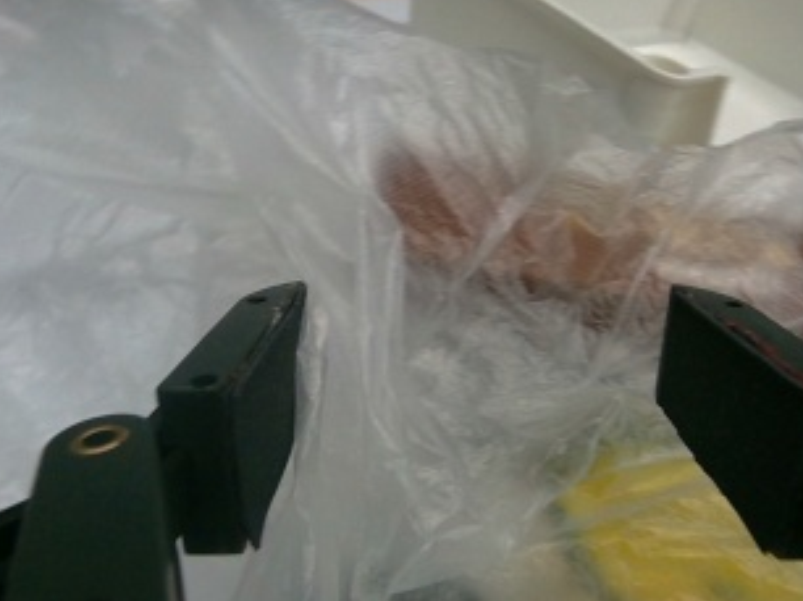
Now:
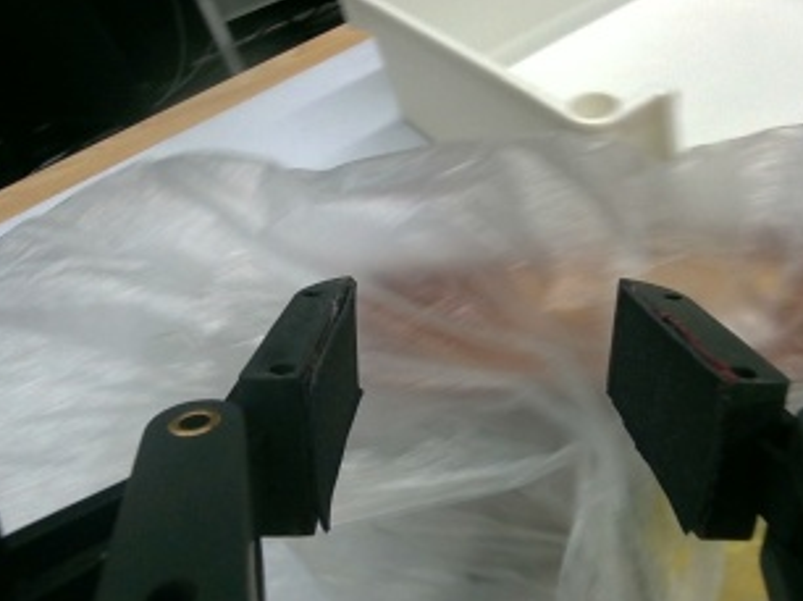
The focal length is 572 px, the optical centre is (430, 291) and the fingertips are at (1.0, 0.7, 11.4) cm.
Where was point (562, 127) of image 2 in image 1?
[641, 75]
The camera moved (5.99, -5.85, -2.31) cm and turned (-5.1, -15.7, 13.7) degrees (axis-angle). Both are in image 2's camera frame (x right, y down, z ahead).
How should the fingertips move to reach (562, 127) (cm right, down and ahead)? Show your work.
Match in image 1: (641, 75)
Lens distortion: small
Without the rotation = (641, 75) rotated by (5.1, 15.7, -13.7) degrees = (778, -97)
Parallax in y = -97 - 127 = -224 px
Pixels from centre = -97 - 291 = -388 px
Depth = (focal length * move down - pixels from centre * move ahead) / parallax = (572 * (-5.85) - (-388) * (-2.31)) / (-224) = (-3346.2 - 896.28) / (-224) = -4242.48 / (-224) = 18.9 cm
Right of the camera = (x - centre x) * depth / focal length = (562 - 430) * 18.9 / 572 = 4.4 cm
Down from the camera = (y - centre y) * depth / focal length = (127 - 291) * 18.9 / 572 = -5.4 cm
From the fingertips = (right, down, depth) - fingertips = (4.4, -5.4, 18.9) - (1.0, 0.7, 11.4) = (3.4, -6.1, 7.5) cm
If I closed now, would that point be between the fingertips? no
